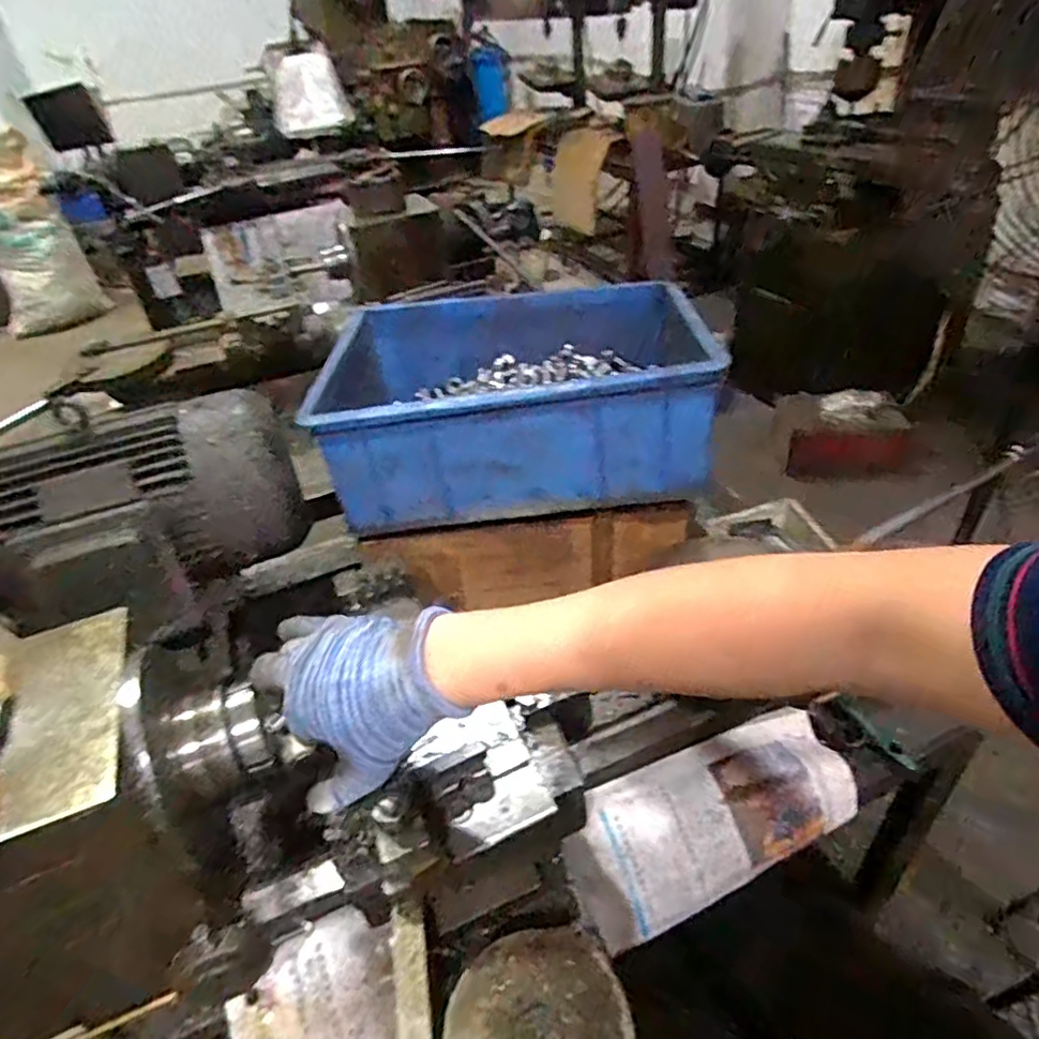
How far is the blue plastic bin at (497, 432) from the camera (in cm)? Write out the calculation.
Opposite edges: (297, 424), (726, 375)
True size: about 49.2 cm
Size in the image = sqrt((726 - 297)^2 + (424 - 375)^2) = 432 px
Focal length: about 670 px
Distance = focal length * true size / size in the image = 670 * 49.2 / 432 = 76.3 cm
